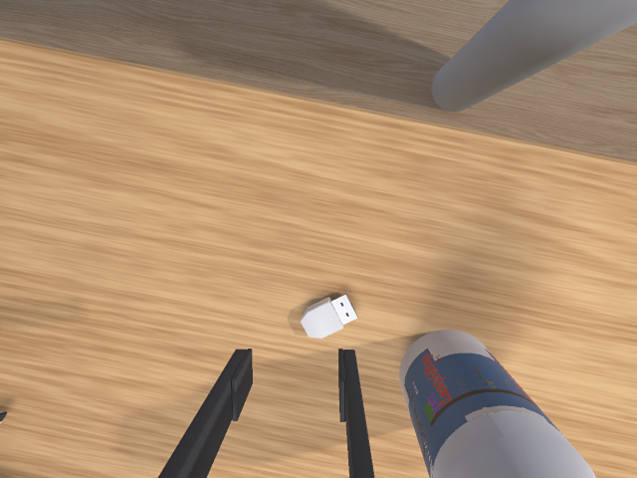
Q1. Distance of the bottle at pixel <479, 415> from the lens? Round it. Don't use digits.
A1. Fourteen centimetres

Q2. What is the range offset of the point at <253, 14> behind the point at <480, 365>? Round it. Don't use digits.
A2. Sixty centimetres

Q3. Work out how far the point at <618, 421> is from the camera's viewpoint. Round it. Don't use digits.
A3. Twenty-two centimetres

